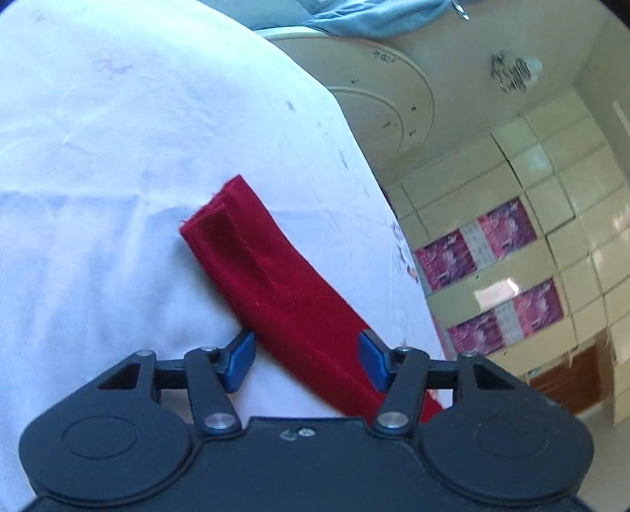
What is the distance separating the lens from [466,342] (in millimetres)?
2153

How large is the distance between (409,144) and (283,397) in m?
1.668

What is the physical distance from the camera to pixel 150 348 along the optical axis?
0.341 ft

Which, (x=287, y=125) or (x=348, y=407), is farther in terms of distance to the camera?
(x=287, y=125)

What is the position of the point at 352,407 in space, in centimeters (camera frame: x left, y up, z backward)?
(-2.7, -8.9, -17.2)

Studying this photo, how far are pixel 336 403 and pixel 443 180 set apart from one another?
2.340 metres

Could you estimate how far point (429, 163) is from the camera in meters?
2.131

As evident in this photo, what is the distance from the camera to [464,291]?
213.6cm

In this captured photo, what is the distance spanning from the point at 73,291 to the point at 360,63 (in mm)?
921

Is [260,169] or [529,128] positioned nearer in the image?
[260,169]

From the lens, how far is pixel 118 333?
0.095 meters

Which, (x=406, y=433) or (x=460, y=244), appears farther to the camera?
(x=460, y=244)

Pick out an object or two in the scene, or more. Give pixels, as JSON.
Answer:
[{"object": "white bedsheet", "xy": [118, 158]}, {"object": "sleeve", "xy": [272, 284]}]

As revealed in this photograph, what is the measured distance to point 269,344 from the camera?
0.154 metres

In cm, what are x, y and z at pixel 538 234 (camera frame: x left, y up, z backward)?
(-180.4, 25.6, -178.4)

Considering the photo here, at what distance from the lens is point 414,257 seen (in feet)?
7.513

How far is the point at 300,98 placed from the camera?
33.3 centimetres

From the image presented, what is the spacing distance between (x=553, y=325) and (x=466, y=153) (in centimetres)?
159.8
